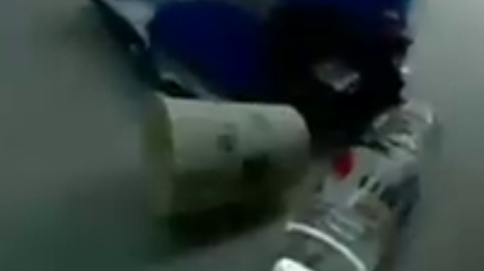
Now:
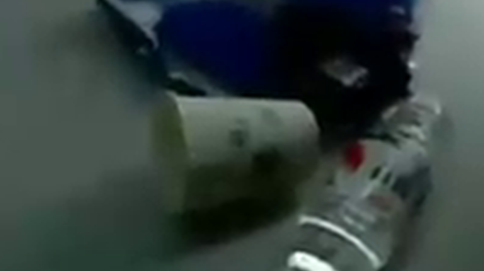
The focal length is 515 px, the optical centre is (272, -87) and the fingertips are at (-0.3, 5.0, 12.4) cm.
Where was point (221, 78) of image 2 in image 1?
[213, 80]
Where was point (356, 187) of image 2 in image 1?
[343, 195]
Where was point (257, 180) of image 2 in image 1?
[245, 185]
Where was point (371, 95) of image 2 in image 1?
[362, 101]
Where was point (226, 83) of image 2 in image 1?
[217, 85]
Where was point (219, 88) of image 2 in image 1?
[210, 90]
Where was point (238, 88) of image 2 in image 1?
[229, 91]
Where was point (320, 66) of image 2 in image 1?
[312, 70]
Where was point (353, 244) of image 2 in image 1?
[340, 252]
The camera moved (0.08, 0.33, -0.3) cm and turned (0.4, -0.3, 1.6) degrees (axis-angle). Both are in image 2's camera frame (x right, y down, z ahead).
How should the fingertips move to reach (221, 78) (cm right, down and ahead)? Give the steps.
Match in image 1: (213, 80)
Lens distortion: small
Corrected for the turn = (213, 80) rotated by (-0.4, 0.3, -1.6) degrees = (220, 85)
Disparity in y = 85 − 78 = 7 px, too small to triangulate
Depth by eye ≈ 37.4 cm
Right of the camera ≈ -3.8 cm
Down from the camera ≈ 12.5 cm
From the fingertips = (right, down, depth) − fingertips = (-3.8, 12.5, 37.4) − (-0.3, 5.0, 12.4) = (-3.5, 7.5, 25.0) cm
Between the fingers? no
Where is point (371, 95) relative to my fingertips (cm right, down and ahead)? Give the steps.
Match in image 1: (362, 101)
Lens distortion: too large to triangulate
Depth by eye ≈ 36.1 cm
Right of the camera ≈ 7.4 cm
Down from the camera ≈ 13.5 cm
From the fingertips = (right, down, depth) − fingertips = (7.4, 13.5, 36.1) − (-0.3, 5.0, 12.4) = (7.7, 8.5, 23.7) cm
Between the fingers? no
